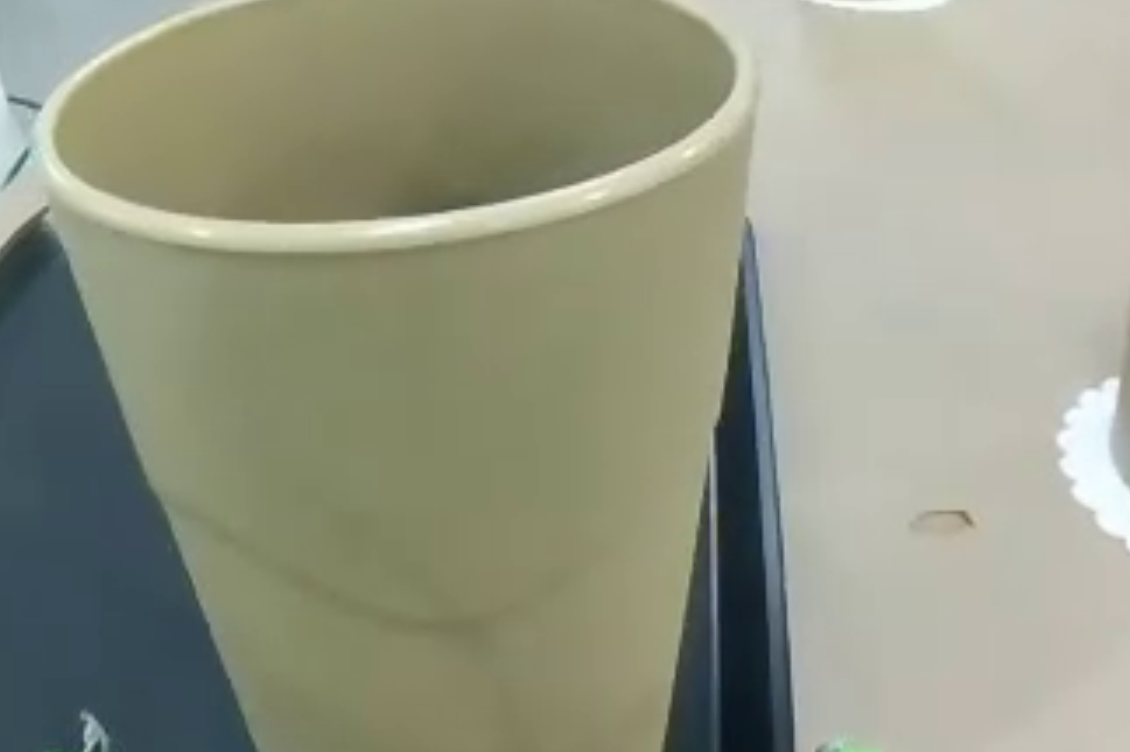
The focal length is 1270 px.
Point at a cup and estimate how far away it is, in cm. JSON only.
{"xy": [400, 225], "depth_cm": 11.1}
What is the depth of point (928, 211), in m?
0.434
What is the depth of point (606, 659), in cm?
16.4
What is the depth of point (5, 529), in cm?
33.2
